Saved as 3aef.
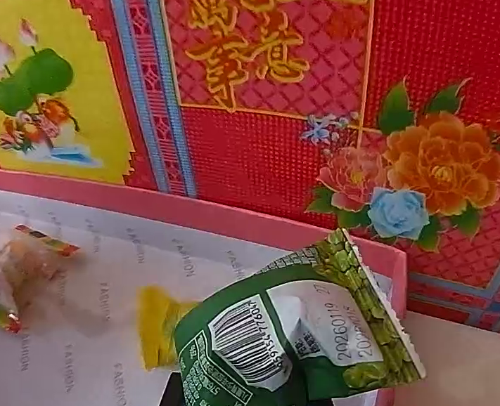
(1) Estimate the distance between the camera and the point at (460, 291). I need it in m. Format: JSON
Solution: {"value_m": 0.164}
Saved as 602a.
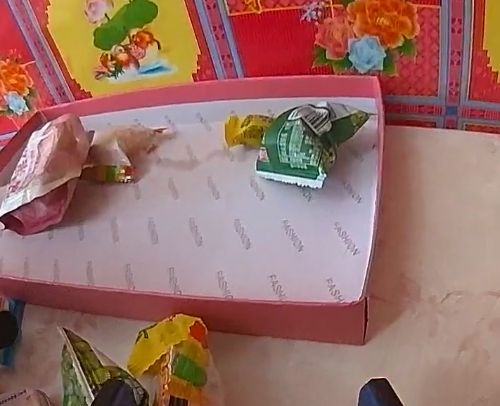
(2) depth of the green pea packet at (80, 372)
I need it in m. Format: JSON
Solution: {"value_m": 0.129}
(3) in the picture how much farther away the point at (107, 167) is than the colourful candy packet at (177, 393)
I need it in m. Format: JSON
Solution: {"value_m": 0.152}
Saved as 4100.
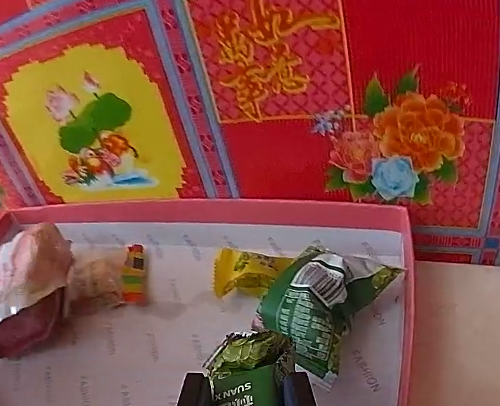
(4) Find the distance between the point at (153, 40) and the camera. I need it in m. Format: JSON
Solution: {"value_m": 0.187}
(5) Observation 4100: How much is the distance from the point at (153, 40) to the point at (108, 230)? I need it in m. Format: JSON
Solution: {"value_m": 0.136}
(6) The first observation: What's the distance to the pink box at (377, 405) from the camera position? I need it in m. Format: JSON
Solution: {"value_m": 0.119}
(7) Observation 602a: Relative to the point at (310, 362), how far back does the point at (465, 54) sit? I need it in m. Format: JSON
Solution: {"value_m": 0.067}
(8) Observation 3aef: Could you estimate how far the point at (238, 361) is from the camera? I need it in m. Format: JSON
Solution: {"value_m": 0.090}
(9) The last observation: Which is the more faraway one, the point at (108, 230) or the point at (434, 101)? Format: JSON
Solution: {"value": "point at (108, 230)"}
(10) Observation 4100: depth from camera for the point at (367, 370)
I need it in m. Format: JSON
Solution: {"value_m": 0.170}
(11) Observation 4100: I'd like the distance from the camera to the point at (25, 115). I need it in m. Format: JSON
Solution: {"value_m": 0.234}
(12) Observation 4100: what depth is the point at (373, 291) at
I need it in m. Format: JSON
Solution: {"value_m": 0.174}
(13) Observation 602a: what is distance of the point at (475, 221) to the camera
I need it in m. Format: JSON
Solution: {"value_m": 0.198}
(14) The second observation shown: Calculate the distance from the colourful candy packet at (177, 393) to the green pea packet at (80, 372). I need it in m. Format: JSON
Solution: {"value_m": 0.035}
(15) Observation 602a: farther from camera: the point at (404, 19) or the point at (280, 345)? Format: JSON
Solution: {"value": "point at (404, 19)"}
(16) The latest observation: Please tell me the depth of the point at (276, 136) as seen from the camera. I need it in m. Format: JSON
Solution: {"value_m": 0.205}
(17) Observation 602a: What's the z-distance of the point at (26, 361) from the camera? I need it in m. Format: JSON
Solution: {"value_m": 0.189}
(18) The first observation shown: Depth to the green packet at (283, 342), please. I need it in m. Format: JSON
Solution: {"value_m": 0.089}
